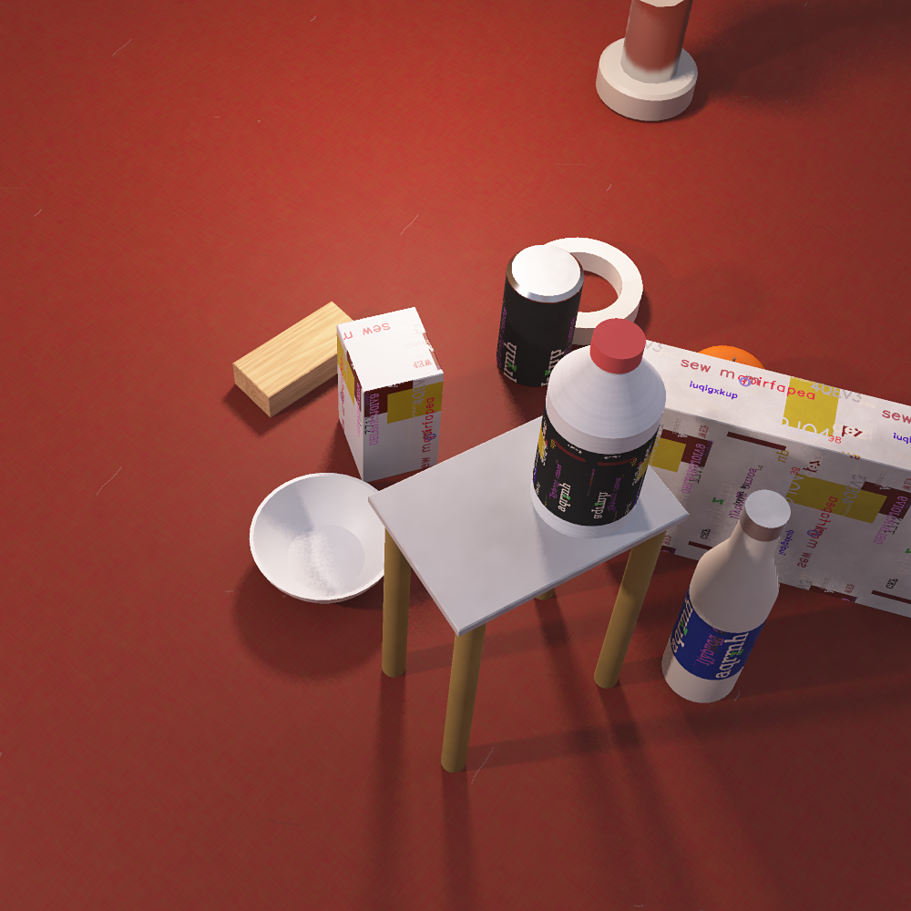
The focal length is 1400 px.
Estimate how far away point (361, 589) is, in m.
1.089
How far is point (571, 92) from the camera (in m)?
1.500
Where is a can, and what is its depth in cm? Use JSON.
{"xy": [538, 312], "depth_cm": 117.8}
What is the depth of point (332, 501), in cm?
116.1
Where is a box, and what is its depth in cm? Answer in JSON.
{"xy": [389, 394], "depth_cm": 110.4}
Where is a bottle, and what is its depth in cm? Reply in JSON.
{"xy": [727, 603], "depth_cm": 97.5}
